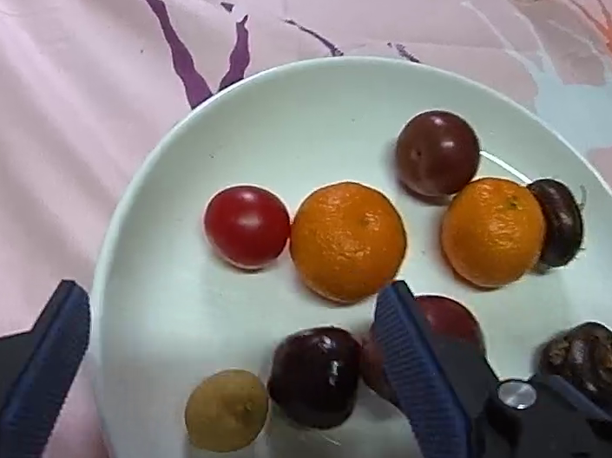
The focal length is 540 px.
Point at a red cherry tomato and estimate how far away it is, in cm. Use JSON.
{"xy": [246, 226], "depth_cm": 19.3}
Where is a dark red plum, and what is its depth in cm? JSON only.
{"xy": [437, 155], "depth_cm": 21.8}
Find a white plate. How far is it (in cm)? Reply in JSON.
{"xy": [161, 155], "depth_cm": 20.1}
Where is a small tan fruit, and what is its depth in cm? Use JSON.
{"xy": [228, 411], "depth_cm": 15.1}
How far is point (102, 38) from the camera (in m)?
0.287
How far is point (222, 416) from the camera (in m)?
0.151
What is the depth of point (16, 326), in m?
0.186
